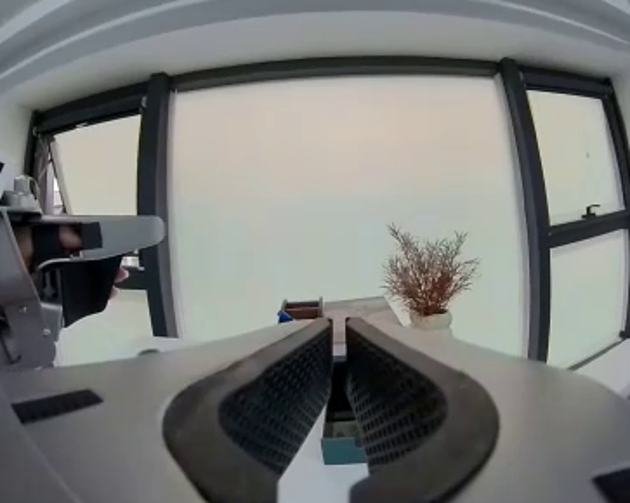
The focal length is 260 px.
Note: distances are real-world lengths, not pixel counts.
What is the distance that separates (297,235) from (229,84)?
0.739 metres

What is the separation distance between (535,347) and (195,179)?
1730mm

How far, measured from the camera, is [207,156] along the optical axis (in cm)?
102.6

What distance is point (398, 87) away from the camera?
968mm

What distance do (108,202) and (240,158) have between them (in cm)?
72.1

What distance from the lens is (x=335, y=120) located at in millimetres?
995

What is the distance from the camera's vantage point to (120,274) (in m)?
0.211

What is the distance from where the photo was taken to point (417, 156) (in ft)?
3.282

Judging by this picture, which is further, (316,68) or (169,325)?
(169,325)

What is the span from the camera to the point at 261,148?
101.7cm

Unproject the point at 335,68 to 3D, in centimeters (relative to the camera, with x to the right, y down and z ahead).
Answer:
(8.2, -76.7, 92.5)

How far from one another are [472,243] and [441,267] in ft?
2.035

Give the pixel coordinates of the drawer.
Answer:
(337, 448)

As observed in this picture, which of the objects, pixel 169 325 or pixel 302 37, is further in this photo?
pixel 169 325

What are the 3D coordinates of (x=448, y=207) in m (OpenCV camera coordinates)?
(0.567, -0.172, 1.019)

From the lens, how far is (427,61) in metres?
0.898

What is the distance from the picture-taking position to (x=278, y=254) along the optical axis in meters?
1.059
